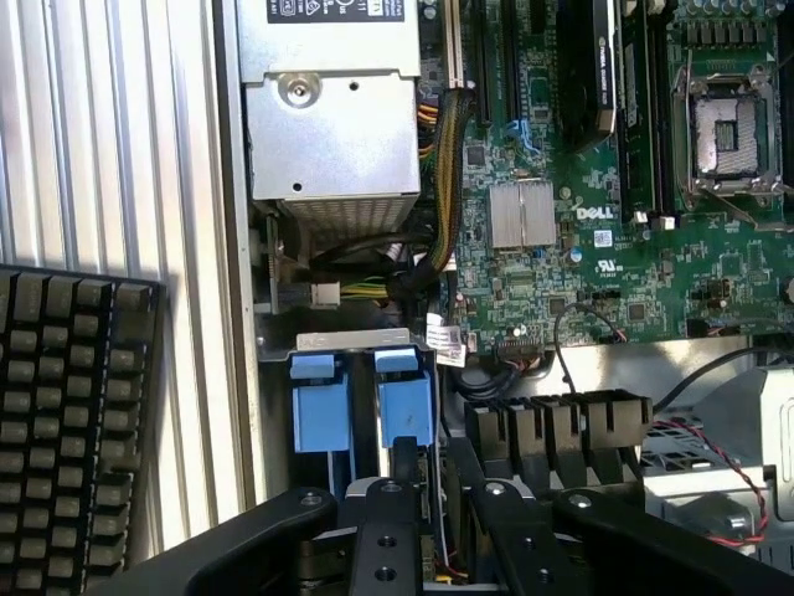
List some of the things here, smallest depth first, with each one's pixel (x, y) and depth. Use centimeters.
1. silver power supply: [329, 85]; 18.1 cm
2. black cable bundle: [454, 114]; 25.0 cm
3. black cable bundle: [328, 261]; 25.6 cm
4. black plastic bracket: [488, 427]; 26.4 cm
5. black plastic bracket: [526, 419]; 26.5 cm
6. black plastic bracket: [561, 417]; 26.7 cm
7. black graphics card: [586, 29]; 27.9 cm
8. black keyboard: [80, 358]; 30.4 cm
9. black cable bundle: [496, 386]; 32.8 cm
10. green motherboard: [674, 225]; 33.0 cm
11. silver heatsink: [521, 214]; 33.0 cm
12. metal CPU socket: [727, 122]; 34.8 cm

